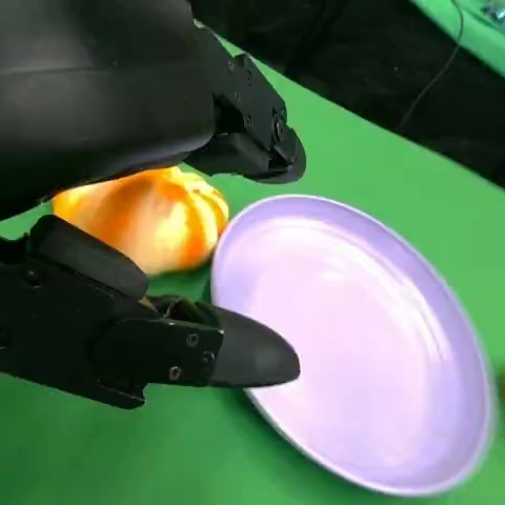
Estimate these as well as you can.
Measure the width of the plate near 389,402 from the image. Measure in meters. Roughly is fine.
I'd put it at 0.19 m.
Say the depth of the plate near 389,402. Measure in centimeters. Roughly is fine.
Roughly 26 cm.
